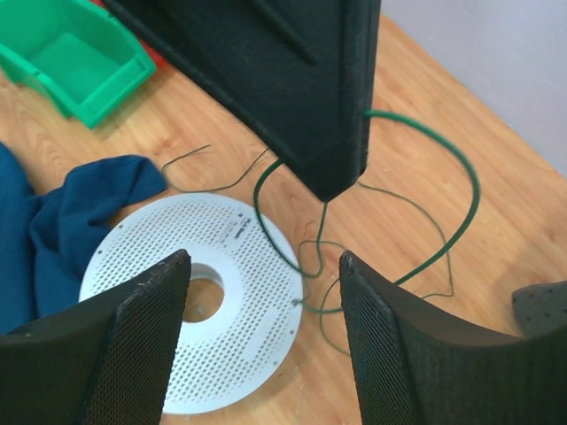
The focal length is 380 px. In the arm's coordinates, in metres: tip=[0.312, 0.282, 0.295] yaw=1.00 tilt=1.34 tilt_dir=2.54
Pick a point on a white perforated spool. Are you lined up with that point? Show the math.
White perforated spool: at (233, 345)
Where the gripper would land, going straight down: (244, 338)
Gap right in the image ≈ -0.009 m
Gap up in the image ≈ -0.006 m
Image right, in the arm's axes = (cos(yaw), sin(yaw)) = (cos(1.00), sin(1.00)) = (0.540, 0.841)
Image up, in the arm's axes = (-sin(yaw), cos(yaw)) = (-0.841, 0.540)
Move = gap right * image right + gap up * image up = -0.009 * (0.540, 0.841) + (-0.006) * (-0.841, 0.540) = (0.000, -0.011) m
Goal = tip + move = (0.312, 0.282) + (0.000, -0.011) = (0.312, 0.271) m
Distance to move = sqrt(0.000^2 + (-0.011)^2) = 0.011 m
Lined up (within 0.02 m)? 0.011 < 0.02, so yes
